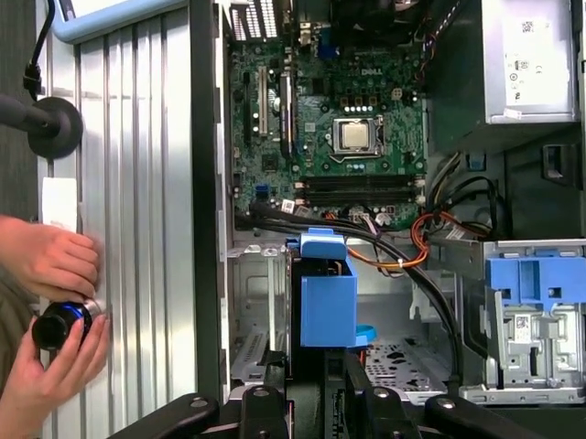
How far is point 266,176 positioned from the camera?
462 mm

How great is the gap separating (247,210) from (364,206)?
14.7cm

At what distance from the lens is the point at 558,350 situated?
0.311 metres

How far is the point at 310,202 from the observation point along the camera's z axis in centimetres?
45.5

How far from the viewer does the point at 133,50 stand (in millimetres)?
486

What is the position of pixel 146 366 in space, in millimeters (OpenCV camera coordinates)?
(-200, 194, 489)

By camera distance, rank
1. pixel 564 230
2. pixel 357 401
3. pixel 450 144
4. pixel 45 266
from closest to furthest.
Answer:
pixel 357 401 < pixel 564 230 < pixel 450 144 < pixel 45 266

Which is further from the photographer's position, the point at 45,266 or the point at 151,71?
the point at 151,71

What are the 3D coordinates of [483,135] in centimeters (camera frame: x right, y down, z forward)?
(19.0, -8.8, 35.9)

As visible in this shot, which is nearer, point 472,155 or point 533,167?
point 533,167

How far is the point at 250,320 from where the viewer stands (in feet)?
1.559

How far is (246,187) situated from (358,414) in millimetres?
376

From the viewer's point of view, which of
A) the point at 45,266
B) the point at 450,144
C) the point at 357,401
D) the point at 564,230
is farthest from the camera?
the point at 45,266

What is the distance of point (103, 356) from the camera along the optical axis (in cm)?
47.0

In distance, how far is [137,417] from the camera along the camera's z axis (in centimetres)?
48.9

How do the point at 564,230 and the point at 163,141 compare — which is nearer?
the point at 564,230

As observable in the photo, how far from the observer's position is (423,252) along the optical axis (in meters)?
0.391

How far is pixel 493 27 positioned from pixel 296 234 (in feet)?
0.873

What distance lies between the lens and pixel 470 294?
0.343m

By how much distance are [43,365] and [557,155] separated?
608mm

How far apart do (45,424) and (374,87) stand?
2.053 feet

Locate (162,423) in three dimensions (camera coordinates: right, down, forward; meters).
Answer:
(-0.033, 0.051, 0.091)

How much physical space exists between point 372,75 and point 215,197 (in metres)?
0.281
